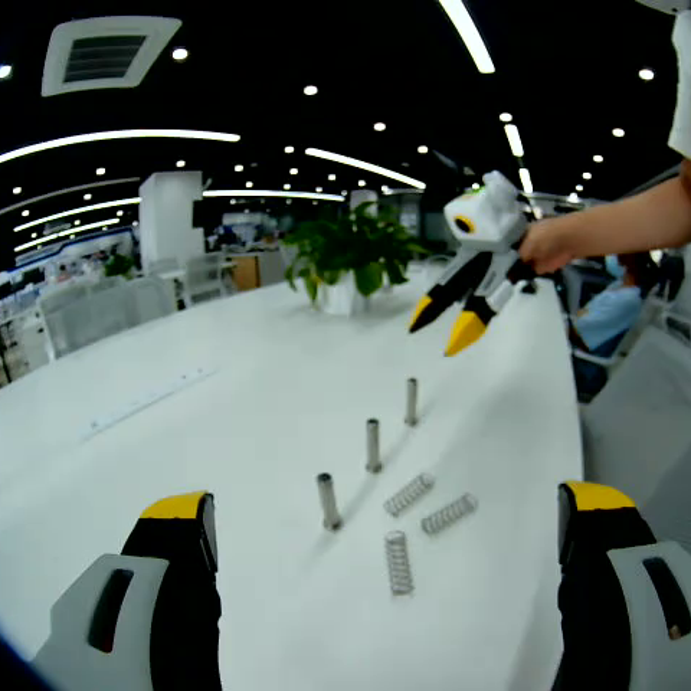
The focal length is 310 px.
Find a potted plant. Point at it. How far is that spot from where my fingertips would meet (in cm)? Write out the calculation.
Where the fingertips would meet: pixel (390, 494), depth ~ 11.6 cm
Potted plant: pixel (359, 251), depth ~ 70.8 cm
Ahead = object depth - fingertip depth = 70.8 - 11.6 = 59.2 cm
Right of the fingertips ~ -5.8 cm
Down from the fingertips ~ -30.0 cm
Distance = sqrt(ahead**2 + right**2 + down**2) = sqrt(59.2**2 + (-5.8)**2 + (-30.0)**2) = 66.6 cm
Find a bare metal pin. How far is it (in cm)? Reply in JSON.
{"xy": [327, 493], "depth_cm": 20.1}
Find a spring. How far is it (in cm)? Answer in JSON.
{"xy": [442, 518], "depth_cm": 22.4}
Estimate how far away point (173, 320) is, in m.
0.826
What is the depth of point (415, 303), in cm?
93.7
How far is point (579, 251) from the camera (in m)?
0.289
